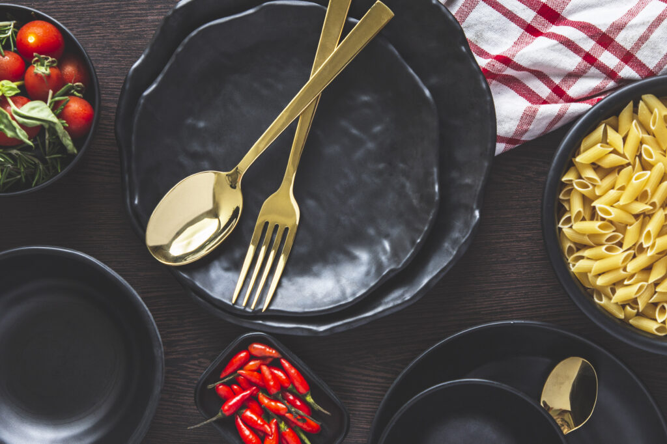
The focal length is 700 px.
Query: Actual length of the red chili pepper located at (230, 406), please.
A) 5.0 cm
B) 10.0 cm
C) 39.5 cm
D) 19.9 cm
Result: A
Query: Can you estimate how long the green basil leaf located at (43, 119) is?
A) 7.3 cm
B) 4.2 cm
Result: B
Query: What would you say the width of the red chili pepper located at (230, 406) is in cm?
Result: 0.9 cm
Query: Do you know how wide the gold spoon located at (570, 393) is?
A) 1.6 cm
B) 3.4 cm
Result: B
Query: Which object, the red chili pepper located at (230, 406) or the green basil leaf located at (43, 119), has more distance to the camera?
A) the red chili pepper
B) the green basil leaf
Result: A
